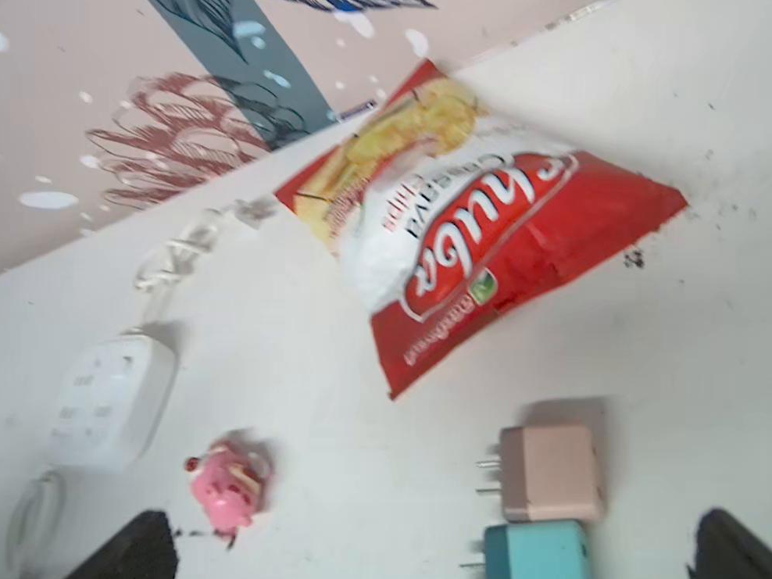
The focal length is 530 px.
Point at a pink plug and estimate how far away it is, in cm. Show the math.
Location: (550, 471)
Edges: (498, 471), (602, 471)
Span in the image = 602 - 498 = 104 px
Real span ≈ 4.8 cm
Distance from the camera = focal length · real span / span in the image = 530 · 4.8 / 104 = 24.5 cm
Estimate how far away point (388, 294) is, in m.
0.329
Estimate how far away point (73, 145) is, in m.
0.574
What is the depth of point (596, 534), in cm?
25.2
